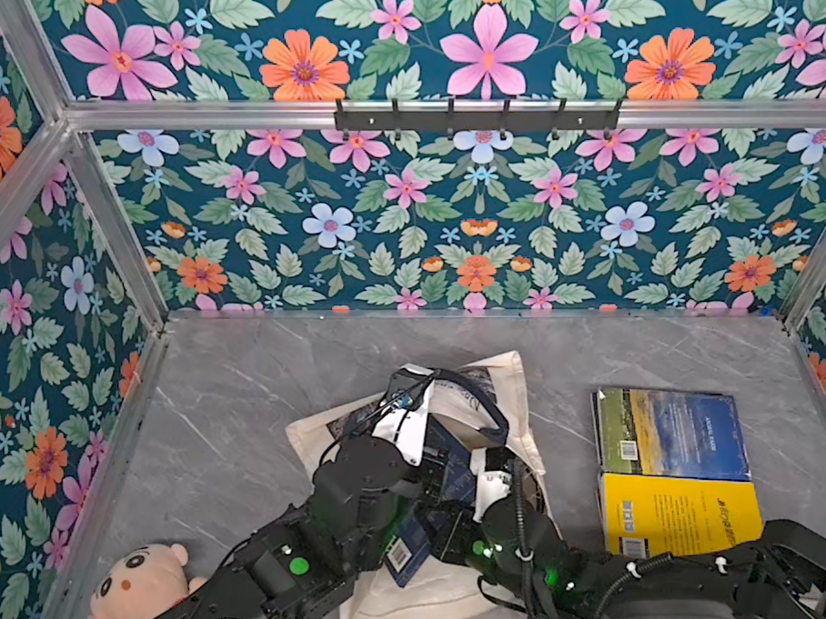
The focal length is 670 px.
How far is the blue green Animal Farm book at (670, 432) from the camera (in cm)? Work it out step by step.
Physical size ≈ 22.0 cm
Opposite edges: (595, 428), (744, 435)
Apparent size = √((744 - 595)² + (435 - 428)²) = 149 px
Distance from the camera = focal length · physical size / apparent size = 670 · 22.0 / 149 = 98.9 cm
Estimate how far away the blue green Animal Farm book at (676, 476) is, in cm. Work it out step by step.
Physical size ≈ 20.9 cm
Opposite edges: (603, 473), (750, 479)
Apparent size = √((750 - 603)² + (479 - 473)²) = 147 px
Distance from the camera = focal length · physical size / apparent size = 670 · 20.9 / 147 = 95.3 cm
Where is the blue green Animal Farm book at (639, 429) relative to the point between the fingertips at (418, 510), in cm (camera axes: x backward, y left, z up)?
-14.3, -32.5, 9.2
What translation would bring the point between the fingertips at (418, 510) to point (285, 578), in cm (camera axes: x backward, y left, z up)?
32.1, 9.4, 1.1
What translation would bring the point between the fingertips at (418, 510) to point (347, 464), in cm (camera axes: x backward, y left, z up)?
31.7, 4.6, 10.1
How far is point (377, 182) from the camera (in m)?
1.057
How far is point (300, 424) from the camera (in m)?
0.904
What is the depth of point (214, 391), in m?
1.117
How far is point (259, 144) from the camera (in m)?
0.999
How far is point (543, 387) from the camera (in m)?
1.126
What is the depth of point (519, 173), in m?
1.048
